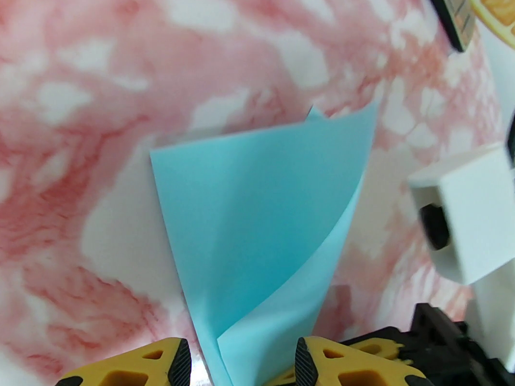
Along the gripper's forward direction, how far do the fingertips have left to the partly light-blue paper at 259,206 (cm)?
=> 4.9 cm
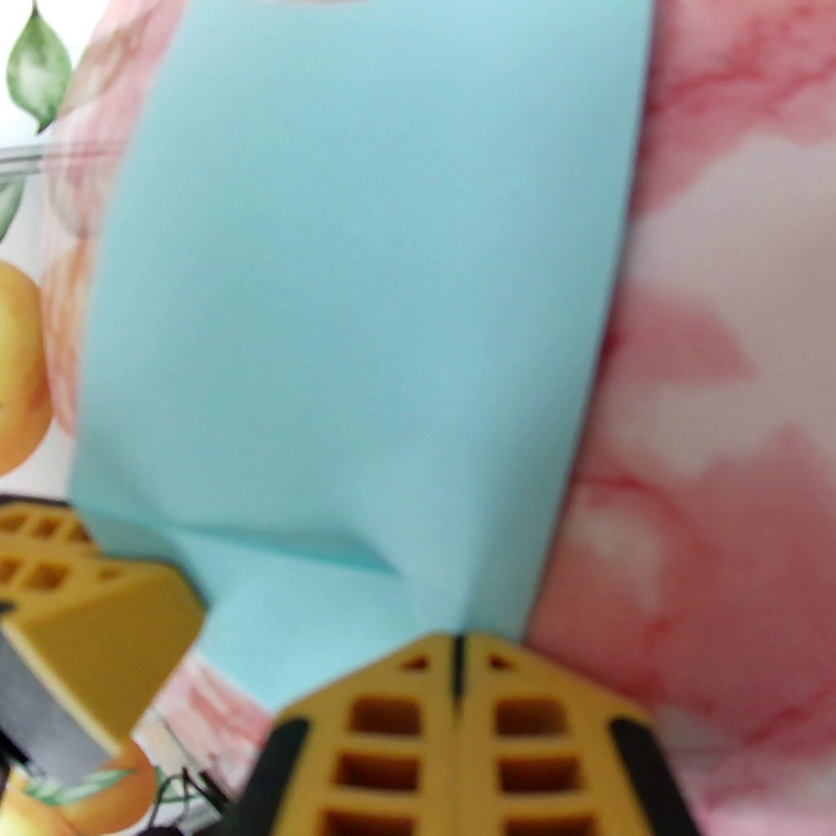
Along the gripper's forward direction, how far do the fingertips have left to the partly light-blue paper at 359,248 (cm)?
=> 2.5 cm
